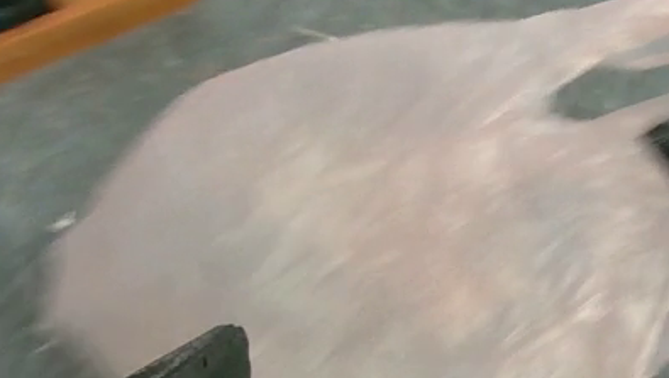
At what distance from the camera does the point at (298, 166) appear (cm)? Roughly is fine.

Depth: 28 cm.

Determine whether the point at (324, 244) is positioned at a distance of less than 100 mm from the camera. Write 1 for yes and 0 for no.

0

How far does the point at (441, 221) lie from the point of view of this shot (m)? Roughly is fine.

I'd say 0.27 m.

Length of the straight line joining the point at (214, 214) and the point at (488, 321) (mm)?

It's about 111 mm.

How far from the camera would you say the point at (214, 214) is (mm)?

Its depth is about 286 mm.

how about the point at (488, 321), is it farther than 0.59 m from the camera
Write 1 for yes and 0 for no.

0

